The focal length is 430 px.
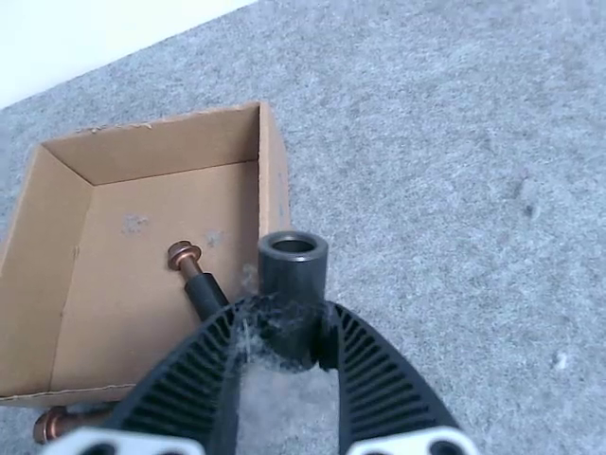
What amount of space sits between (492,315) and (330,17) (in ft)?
0.877

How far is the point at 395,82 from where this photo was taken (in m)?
0.308

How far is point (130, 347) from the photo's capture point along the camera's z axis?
0.816 ft

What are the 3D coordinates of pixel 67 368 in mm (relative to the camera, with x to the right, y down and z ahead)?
(-143, 81, 249)

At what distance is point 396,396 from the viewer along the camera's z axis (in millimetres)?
87

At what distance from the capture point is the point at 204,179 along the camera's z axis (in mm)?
296

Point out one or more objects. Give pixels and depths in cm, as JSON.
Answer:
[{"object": "box", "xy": [170, 142], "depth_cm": 27.6}, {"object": "sleeve", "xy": [292, 270], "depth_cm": 10.4}]

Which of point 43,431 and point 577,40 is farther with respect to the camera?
point 577,40

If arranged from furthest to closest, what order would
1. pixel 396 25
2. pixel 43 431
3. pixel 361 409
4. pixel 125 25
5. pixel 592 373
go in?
pixel 125 25, pixel 396 25, pixel 43 431, pixel 592 373, pixel 361 409

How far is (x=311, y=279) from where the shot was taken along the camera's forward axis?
106mm

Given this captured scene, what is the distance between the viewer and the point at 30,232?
25.2 centimetres

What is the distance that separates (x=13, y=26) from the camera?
0.332m

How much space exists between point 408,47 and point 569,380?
24.4 centimetres

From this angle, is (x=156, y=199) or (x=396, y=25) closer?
(x=156, y=199)

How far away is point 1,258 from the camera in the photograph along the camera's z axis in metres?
0.232

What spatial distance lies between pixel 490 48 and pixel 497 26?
0.079ft

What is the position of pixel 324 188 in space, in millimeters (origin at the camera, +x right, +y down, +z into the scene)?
(7, -26, 277)

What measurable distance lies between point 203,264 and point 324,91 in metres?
0.155
